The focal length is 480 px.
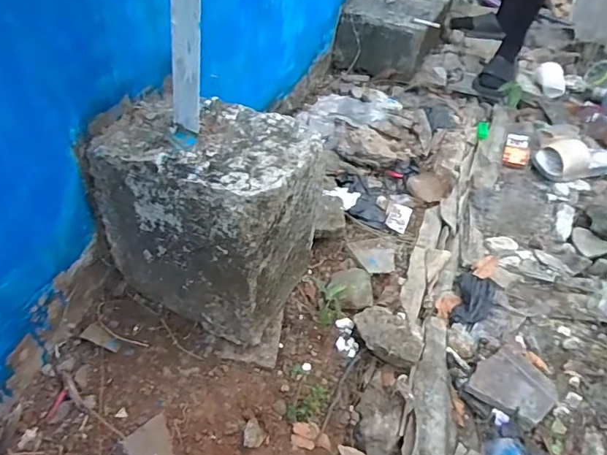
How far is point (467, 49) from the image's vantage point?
1684mm

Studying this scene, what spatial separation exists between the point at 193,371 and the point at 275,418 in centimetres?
14.6

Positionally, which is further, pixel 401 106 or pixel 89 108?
pixel 401 106

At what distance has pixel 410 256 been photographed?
1.01 m

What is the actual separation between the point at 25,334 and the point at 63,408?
0.12 meters

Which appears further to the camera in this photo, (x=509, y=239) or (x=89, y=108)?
(x=509, y=239)

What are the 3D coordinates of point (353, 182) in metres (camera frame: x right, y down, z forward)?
(0.111, -0.101, 1.069)

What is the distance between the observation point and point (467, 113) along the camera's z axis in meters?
1.37

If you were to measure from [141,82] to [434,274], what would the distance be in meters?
0.67

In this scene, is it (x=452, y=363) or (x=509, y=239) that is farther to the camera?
(x=509, y=239)

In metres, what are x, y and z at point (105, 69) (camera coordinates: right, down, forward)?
(-0.272, -0.217, 0.657)

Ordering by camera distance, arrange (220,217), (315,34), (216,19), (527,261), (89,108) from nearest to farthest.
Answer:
(220,217) < (89,108) < (216,19) < (527,261) < (315,34)

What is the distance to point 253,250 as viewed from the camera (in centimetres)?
62.2

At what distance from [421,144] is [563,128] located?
0.49m

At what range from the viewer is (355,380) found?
0.80 meters

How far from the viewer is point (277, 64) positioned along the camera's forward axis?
1.16m

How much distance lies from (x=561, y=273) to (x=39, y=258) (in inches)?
39.49

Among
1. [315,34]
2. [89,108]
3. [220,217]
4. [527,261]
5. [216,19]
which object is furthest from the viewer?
[315,34]

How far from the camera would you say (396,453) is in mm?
770

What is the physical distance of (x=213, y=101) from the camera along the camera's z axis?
0.76m

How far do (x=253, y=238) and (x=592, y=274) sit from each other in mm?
822

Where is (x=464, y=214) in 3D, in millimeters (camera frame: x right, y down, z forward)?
(381, -31, 1130)

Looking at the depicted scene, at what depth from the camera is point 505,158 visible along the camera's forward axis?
125.9cm
